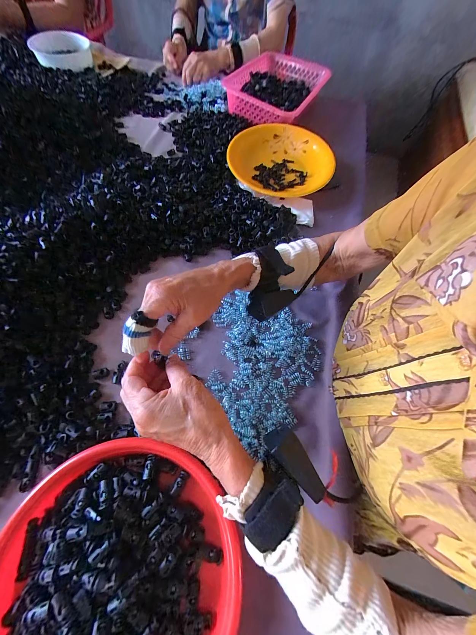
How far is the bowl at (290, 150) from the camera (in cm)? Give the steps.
Endpoints: (226, 160), (335, 160)
Physical span ≈ 26.1 cm
Apparent span = 335 - 226 = 109 px
Focal length ≈ 230 px
Depth = focal length * physical span / apparent span = 230 * 26.1 / 109 = 55.1 cm
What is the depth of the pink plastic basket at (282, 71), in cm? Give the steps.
Endpoints: (222, 80), (330, 78)
Physical span ≈ 30.7 cm
Apparent span = sqrt((330 - 222)^2 + (80 - 78)^2) = 108 px
Depth = focal length * physical span / apparent span = 230 * 30.7 / 108 = 65.4 cm
